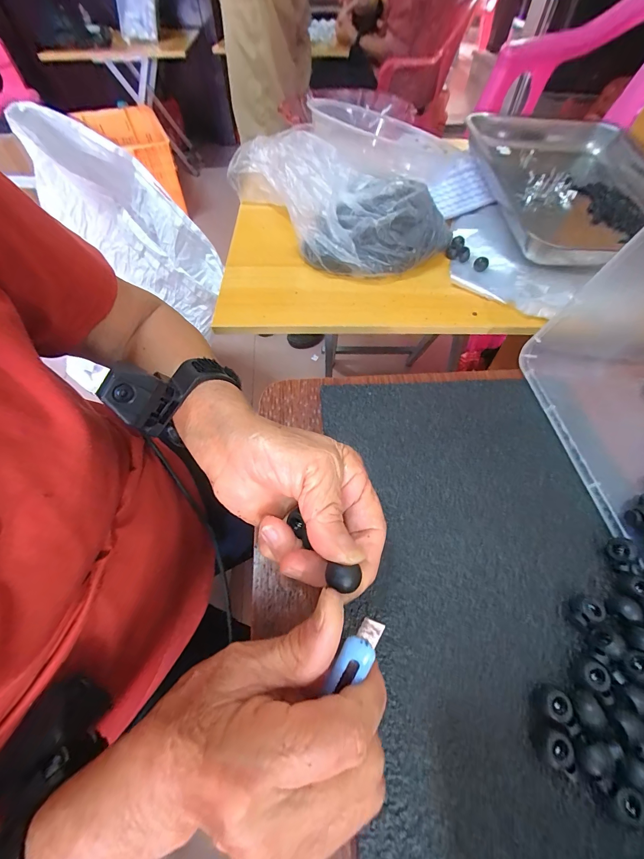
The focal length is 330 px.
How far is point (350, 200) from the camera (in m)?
0.35
